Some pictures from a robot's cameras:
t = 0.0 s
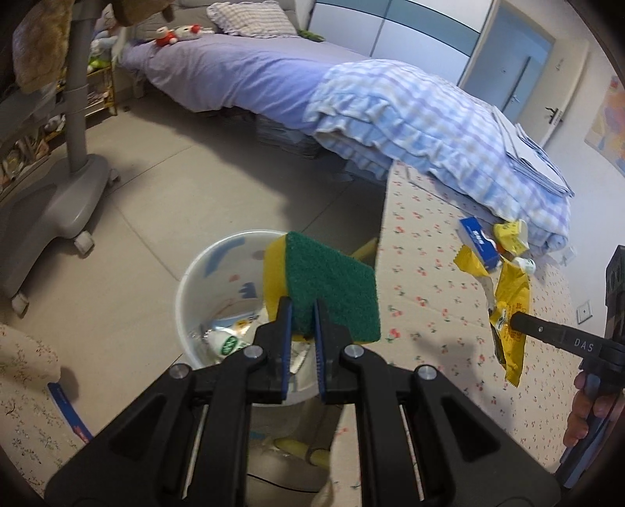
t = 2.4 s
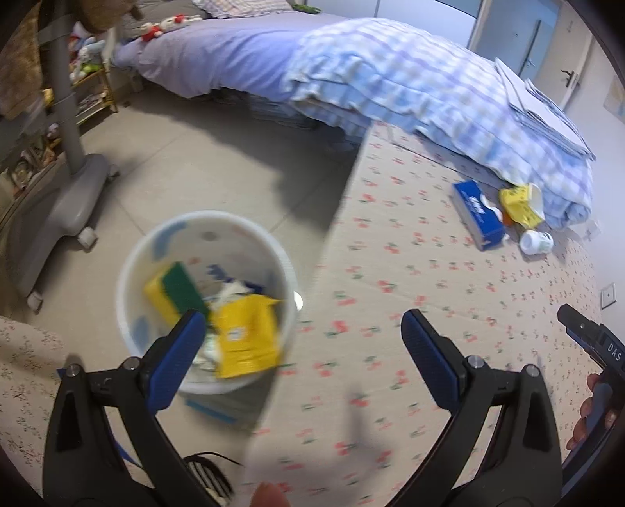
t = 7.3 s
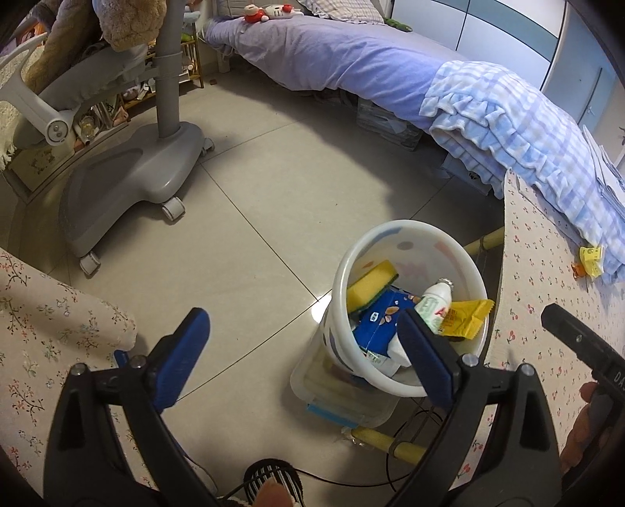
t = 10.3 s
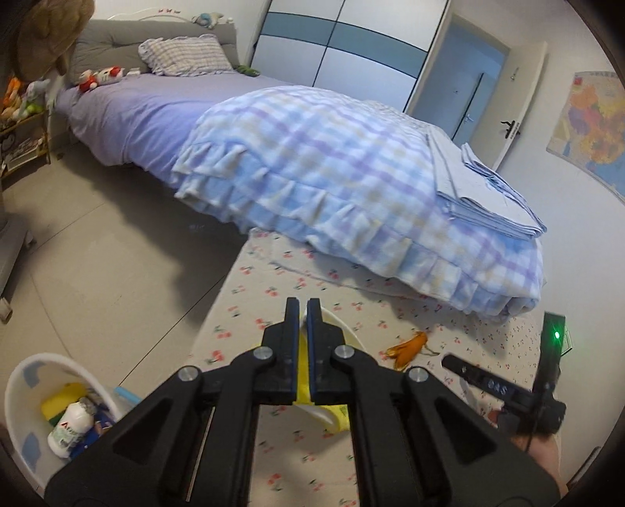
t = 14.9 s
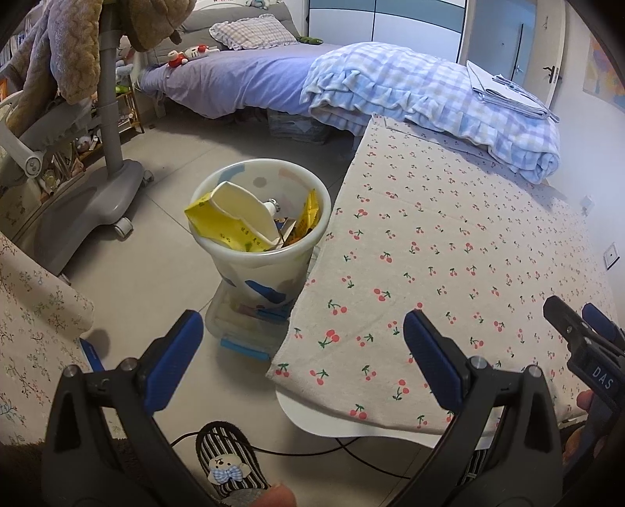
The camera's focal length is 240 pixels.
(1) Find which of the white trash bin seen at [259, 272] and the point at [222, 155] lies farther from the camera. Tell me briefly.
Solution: the point at [222, 155]
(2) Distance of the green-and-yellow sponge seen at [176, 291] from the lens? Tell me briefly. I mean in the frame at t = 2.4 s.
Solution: About 238mm from the camera.
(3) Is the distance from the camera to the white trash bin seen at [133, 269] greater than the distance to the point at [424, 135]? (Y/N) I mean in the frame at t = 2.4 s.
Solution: N.
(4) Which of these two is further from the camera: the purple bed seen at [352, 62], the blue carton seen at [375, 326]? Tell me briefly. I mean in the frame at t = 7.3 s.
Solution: The purple bed, I'd say.
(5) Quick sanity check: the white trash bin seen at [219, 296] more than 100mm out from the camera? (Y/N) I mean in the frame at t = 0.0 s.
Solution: Y.
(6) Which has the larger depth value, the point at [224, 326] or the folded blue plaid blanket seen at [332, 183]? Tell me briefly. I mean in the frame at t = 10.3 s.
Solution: I'd go with the folded blue plaid blanket seen at [332, 183].
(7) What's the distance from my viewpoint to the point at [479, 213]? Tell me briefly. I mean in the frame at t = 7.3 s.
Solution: The depth is 699mm.
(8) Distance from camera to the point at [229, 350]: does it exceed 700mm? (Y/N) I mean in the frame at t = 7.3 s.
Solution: N.
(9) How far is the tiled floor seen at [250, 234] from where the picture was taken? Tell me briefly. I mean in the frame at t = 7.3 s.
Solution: The tiled floor seen at [250, 234] sits about 594mm away.
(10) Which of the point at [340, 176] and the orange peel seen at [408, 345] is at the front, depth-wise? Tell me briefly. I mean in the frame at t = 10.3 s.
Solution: the orange peel seen at [408, 345]
